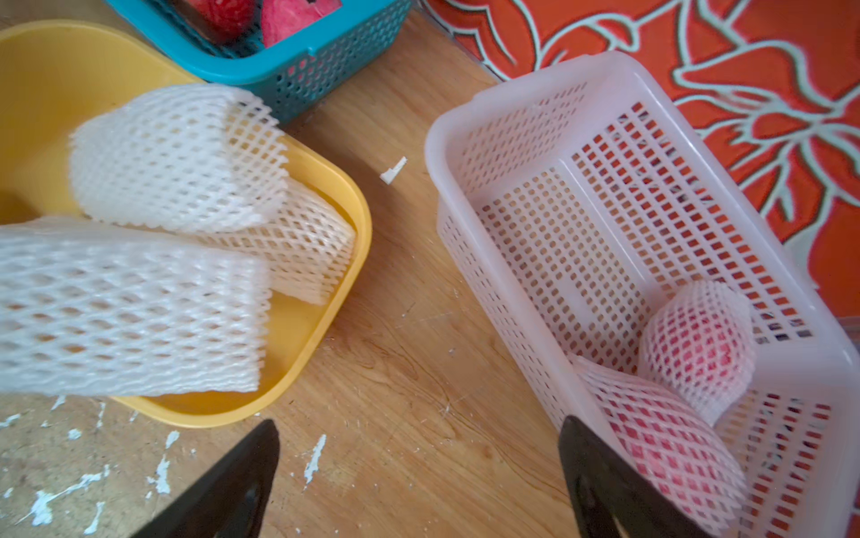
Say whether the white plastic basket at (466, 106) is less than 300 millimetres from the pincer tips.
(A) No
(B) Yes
B

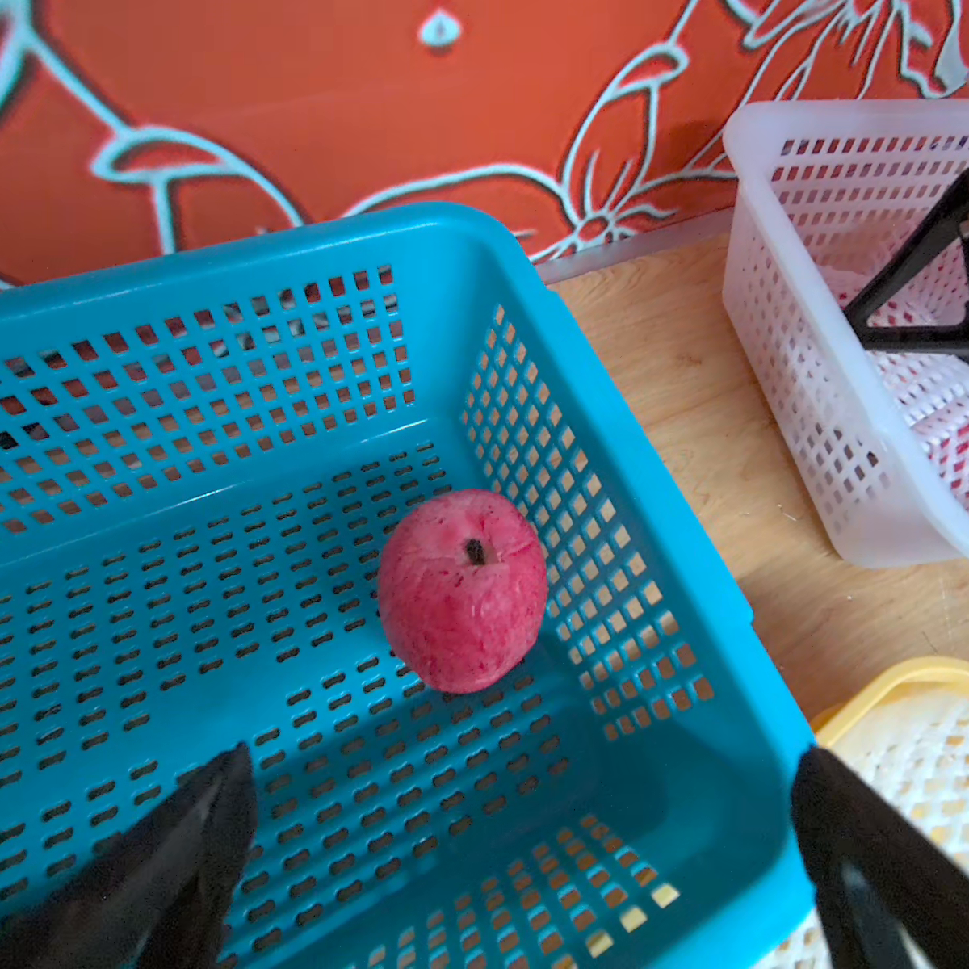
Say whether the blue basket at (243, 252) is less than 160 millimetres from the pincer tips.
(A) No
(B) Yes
A

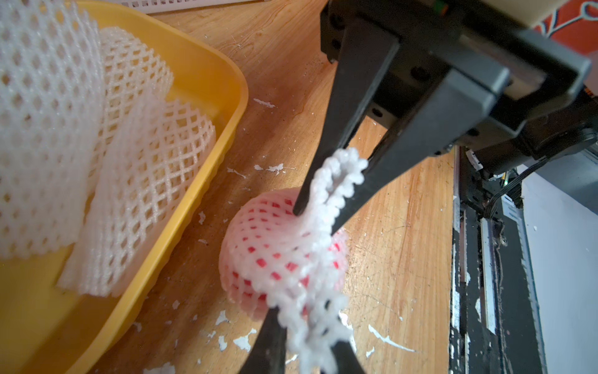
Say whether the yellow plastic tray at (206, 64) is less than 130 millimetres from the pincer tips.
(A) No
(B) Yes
A

